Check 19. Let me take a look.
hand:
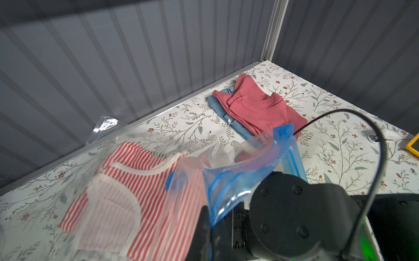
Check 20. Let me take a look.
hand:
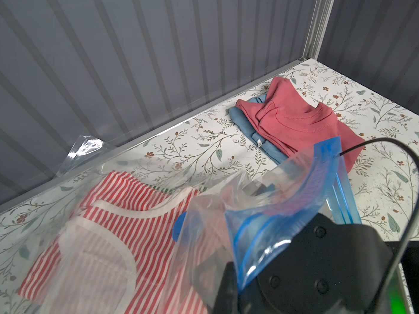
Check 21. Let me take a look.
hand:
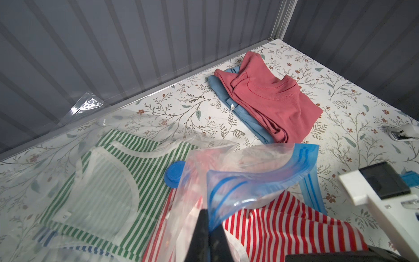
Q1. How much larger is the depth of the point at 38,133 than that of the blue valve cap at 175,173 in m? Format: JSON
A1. {"estimate_m": 0.081}

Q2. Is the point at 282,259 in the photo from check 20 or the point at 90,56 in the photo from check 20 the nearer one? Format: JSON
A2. {"estimate": "point at 282,259 in the photo from check 20"}

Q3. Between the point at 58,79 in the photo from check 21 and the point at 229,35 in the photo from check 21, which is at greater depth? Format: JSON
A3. {"estimate": "point at 229,35 in the photo from check 21"}

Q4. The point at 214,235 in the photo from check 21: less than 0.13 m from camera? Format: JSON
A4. {"estimate": true}

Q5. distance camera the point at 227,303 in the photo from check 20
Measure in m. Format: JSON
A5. {"estimate_m": 0.069}

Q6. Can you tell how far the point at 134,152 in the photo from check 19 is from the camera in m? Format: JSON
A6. {"estimate_m": 0.378}

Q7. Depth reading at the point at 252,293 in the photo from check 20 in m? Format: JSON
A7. {"estimate_m": 0.072}

